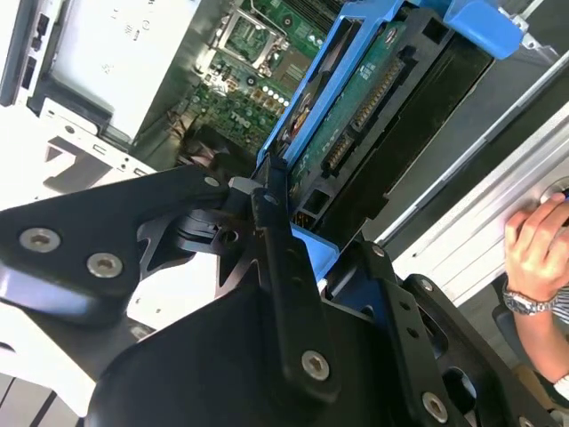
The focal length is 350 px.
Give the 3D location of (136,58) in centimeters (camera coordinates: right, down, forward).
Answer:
(-11.3, -11.7, 26.8)

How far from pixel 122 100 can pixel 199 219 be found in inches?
8.66

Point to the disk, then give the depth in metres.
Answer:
(356, 102), 0.122 metres

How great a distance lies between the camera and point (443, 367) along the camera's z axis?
0.098 m

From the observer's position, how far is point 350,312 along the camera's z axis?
9.5cm

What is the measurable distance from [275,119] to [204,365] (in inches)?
15.52

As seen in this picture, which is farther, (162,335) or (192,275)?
(192,275)

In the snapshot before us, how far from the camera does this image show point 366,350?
84 millimetres

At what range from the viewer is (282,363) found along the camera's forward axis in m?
0.063

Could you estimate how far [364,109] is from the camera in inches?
4.63

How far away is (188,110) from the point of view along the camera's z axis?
42.9cm

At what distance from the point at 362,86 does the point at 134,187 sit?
82 millimetres

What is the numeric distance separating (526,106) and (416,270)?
0.353 m

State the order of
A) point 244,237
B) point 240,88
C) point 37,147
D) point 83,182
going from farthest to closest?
point 37,147, point 240,88, point 83,182, point 244,237

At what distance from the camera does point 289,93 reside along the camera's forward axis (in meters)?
0.413

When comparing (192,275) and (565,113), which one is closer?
(565,113)

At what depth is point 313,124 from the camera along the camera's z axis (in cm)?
15.0

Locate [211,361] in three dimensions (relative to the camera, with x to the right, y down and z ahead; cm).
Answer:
(-1.3, 2.8, 6.5)
